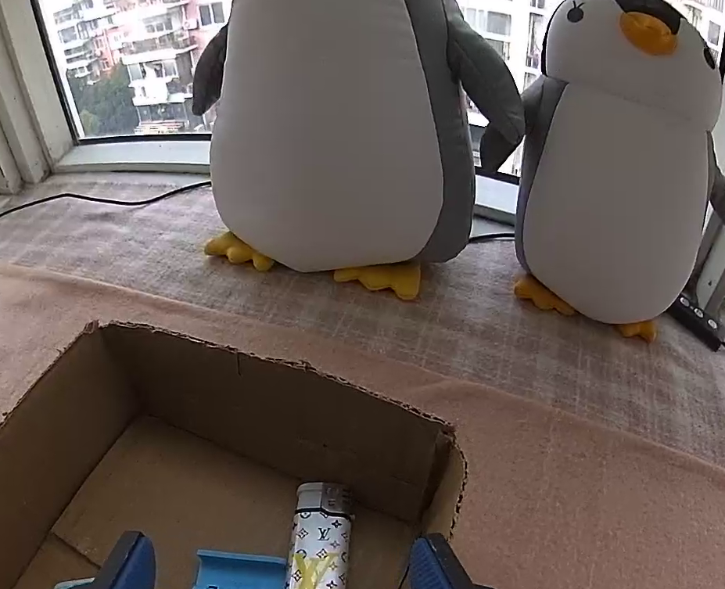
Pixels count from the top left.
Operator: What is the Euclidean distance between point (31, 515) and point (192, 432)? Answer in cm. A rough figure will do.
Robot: 9 cm
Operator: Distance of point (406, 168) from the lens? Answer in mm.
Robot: 272 mm
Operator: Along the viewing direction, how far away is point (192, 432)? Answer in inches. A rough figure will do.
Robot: 8 in
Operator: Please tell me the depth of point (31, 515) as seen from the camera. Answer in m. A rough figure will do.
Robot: 0.16 m
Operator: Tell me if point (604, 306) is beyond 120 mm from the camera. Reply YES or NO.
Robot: YES
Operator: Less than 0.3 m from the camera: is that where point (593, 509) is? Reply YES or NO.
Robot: YES
